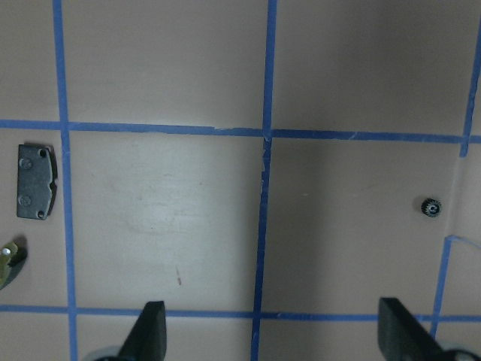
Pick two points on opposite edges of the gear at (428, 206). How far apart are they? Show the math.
Actual span: about 2.6 cm
Opposite edges: (421, 204), (441, 211)
Span in pixels = sqrt((441 - 421)^2 + (211 - 204)^2) = 21 px
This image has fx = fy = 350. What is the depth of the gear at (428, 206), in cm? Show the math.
Depth = focal length * actual span / span in pixels = 350 * 2.6 / 21 = 43.3 cm
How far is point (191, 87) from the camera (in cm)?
40.8
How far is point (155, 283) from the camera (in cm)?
45.3
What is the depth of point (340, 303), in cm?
46.4
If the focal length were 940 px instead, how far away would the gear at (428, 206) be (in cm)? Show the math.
Depth = focal length * actual span / span in pixels = 940 * 2.6 / 21 = 116.4 cm
